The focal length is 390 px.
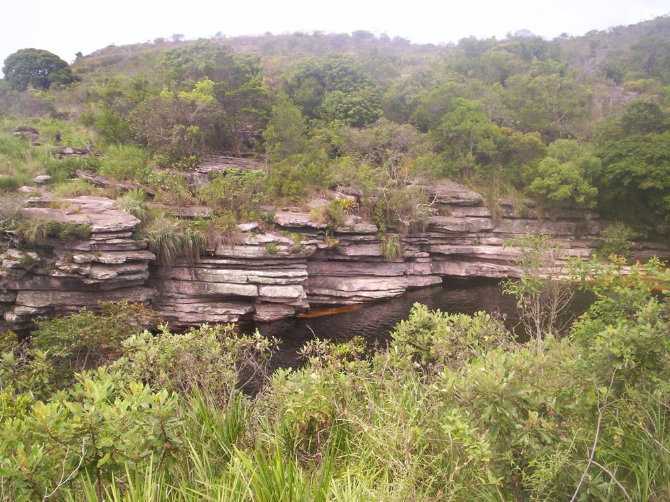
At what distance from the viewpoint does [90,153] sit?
1620cm

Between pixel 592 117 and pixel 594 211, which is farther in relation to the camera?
pixel 592 117

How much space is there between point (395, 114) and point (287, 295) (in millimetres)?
16568

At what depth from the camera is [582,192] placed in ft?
60.6

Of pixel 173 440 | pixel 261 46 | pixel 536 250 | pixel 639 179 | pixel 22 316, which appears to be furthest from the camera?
pixel 261 46

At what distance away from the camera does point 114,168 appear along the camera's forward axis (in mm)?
15204

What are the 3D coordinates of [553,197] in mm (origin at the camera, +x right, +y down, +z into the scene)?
(10618, -2583, 18708)

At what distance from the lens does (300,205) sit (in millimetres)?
16517

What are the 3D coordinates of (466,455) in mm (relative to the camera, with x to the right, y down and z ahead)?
(1023, 1590, 2997)

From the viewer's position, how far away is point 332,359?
5.15 metres

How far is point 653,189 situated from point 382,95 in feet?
51.7

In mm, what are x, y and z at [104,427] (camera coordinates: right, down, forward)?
(-1555, 1192, 2603)

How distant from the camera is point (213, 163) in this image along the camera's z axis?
1783 centimetres

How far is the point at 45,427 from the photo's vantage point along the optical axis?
2.52m

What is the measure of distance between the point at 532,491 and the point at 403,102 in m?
25.5

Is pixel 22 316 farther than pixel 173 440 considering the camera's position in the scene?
Yes

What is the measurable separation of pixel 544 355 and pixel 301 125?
17.9 m

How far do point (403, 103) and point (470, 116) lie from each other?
5470 millimetres

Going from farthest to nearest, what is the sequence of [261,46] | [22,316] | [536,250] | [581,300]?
[261,46], [581,300], [22,316], [536,250]

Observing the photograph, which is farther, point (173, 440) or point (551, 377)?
point (551, 377)

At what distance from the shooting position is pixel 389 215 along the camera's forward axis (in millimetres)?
17279

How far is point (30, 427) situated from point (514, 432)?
3.34 m

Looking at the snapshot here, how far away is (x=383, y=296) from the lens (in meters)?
15.9
